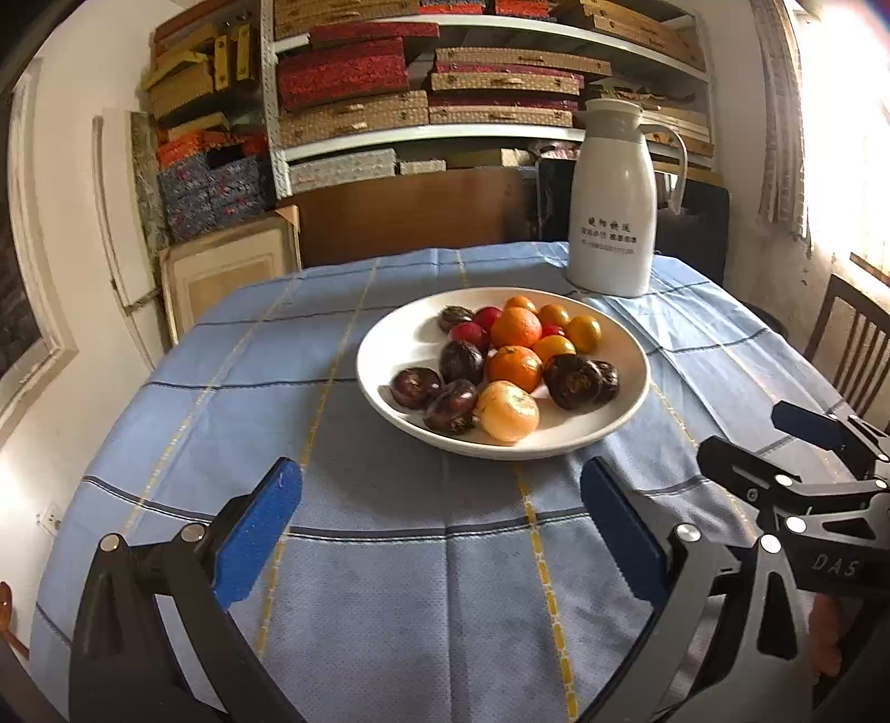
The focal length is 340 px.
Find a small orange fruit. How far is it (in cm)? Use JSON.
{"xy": [517, 365], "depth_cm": 25.5}
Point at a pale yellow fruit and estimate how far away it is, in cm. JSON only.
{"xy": [508, 412], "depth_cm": 21.7}
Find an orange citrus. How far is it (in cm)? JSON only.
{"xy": [554, 345], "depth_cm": 28.1}
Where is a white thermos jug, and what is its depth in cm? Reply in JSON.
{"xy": [613, 187], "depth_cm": 38.1}
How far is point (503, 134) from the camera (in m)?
1.01
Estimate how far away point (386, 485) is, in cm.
22.3
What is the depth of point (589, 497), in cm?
10.1
